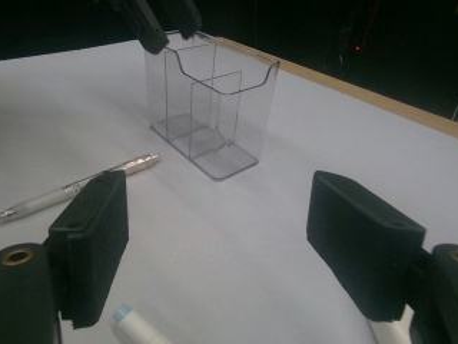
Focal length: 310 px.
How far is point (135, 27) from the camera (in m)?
0.24
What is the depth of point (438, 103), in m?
1.56
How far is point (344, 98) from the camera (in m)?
0.44
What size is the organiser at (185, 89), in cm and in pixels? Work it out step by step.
True size: about 12.2 cm
Edge pixels: (191, 159), (217, 39)
Size in the image = sqrt((217 - 191)^2 + (159 - 39)^2) = 123 px
